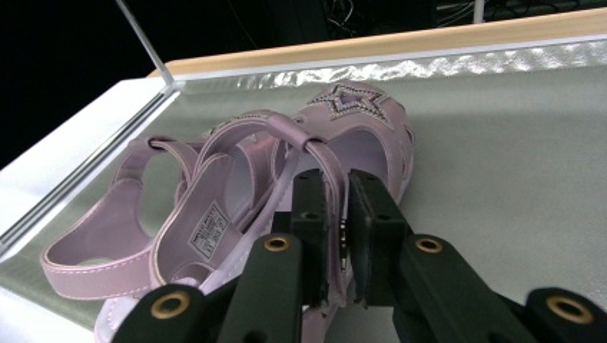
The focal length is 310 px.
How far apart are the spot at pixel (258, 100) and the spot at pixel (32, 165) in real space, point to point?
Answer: 11.6 in
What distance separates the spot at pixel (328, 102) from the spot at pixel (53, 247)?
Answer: 5.5 in
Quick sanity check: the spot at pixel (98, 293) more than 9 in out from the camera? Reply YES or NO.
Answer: NO
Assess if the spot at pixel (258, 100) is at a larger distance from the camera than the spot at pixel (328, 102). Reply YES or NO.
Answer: YES
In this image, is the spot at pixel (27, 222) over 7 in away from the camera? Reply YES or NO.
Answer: YES
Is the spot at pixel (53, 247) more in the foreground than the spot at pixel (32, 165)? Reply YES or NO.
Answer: YES
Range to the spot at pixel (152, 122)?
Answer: 13.5 in
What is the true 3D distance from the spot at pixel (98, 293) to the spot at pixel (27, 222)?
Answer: 9.0 in
